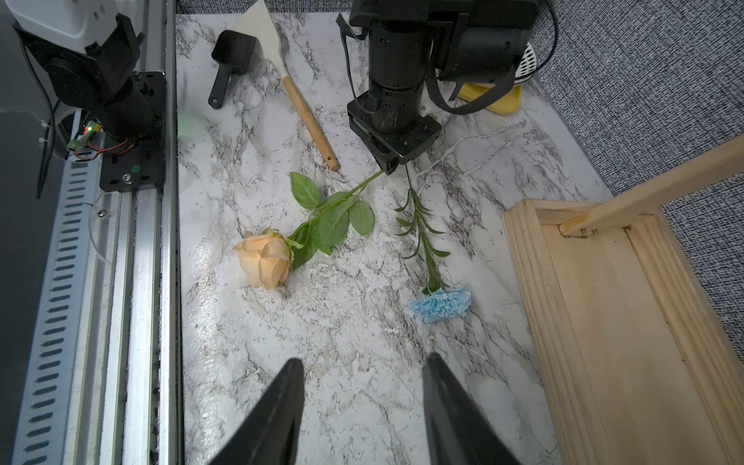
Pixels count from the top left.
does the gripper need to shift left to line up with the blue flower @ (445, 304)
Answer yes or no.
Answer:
No
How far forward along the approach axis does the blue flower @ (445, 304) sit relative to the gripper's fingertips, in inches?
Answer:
6.8 in
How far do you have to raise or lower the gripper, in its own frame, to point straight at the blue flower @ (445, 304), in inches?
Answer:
Down: 4.9 in
